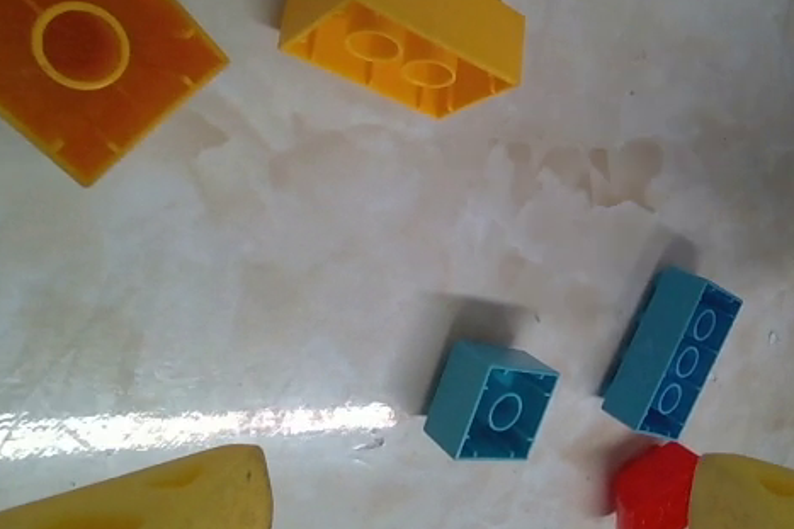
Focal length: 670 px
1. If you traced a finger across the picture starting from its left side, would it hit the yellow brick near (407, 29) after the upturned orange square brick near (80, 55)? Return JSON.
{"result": "yes"}
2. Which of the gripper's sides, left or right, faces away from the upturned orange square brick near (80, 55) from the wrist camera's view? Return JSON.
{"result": "right"}
